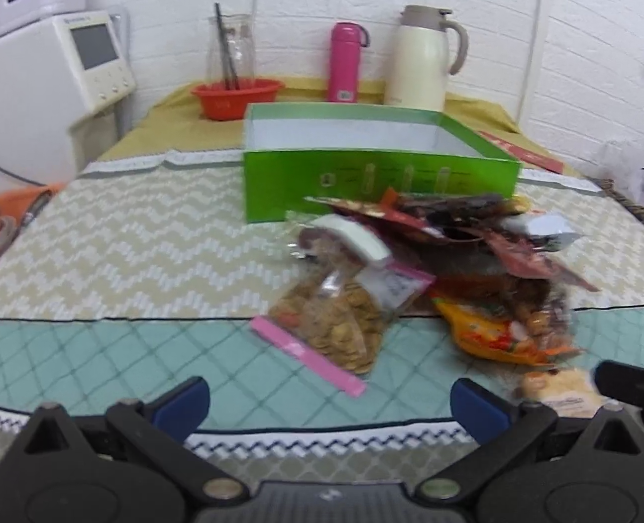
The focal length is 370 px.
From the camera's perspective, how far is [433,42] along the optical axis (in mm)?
623

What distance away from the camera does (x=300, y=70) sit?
753mm

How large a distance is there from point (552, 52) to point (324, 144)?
0.732 m

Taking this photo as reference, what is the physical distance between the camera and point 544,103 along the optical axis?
0.796 metres

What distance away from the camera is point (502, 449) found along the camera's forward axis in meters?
0.066

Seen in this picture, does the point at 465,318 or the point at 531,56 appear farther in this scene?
the point at 531,56

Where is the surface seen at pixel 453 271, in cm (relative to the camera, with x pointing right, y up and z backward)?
(9.2, -0.7, -24.9)

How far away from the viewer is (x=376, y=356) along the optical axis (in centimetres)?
21.7

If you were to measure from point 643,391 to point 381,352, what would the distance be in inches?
6.08

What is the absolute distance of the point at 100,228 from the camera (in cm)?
32.4

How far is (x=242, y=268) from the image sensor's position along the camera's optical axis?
0.281 metres

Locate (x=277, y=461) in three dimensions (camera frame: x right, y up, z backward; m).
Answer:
(-0.022, -0.096, -0.160)

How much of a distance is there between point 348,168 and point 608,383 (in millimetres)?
259

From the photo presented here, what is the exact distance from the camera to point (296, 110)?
0.475 metres

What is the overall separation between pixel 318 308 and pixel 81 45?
2.265 feet

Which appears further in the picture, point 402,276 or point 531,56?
point 531,56

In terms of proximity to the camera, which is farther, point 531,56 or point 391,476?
point 531,56

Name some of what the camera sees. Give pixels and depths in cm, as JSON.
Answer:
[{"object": "pink zip strip", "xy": [309, 356], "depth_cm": 21.1}, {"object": "red bowl", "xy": [237, 96], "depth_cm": 60.7}, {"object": "open green box", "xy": [371, 178], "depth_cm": 32.6}, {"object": "cracker packet", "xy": [561, 387], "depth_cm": 18.2}]
